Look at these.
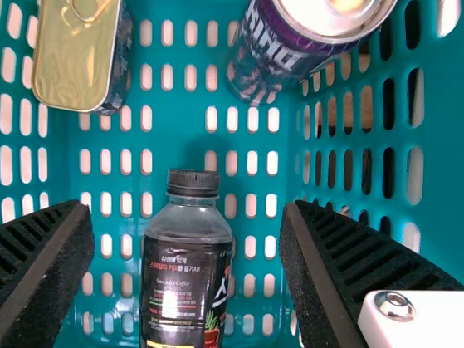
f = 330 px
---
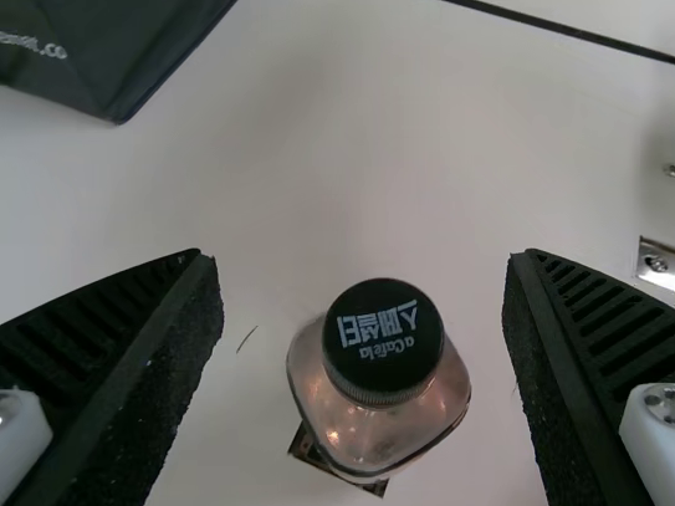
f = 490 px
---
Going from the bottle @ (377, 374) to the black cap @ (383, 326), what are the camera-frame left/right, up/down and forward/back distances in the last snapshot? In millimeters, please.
2 right; 13 up; 7 forward
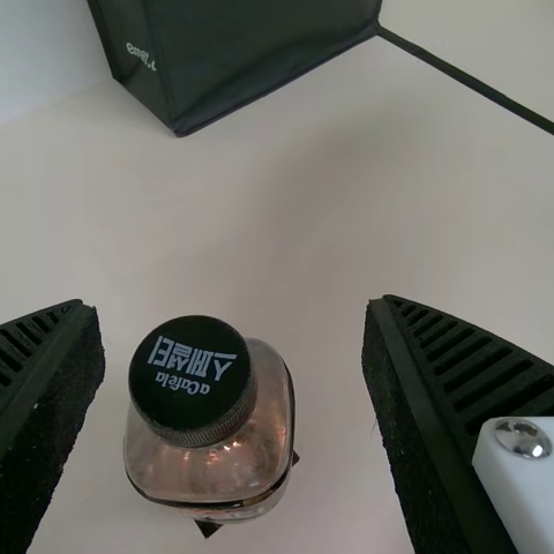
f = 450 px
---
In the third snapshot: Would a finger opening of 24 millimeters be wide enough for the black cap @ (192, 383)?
No
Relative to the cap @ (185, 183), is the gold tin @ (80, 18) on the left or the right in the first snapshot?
left
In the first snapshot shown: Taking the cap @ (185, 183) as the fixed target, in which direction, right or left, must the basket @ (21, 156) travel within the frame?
right
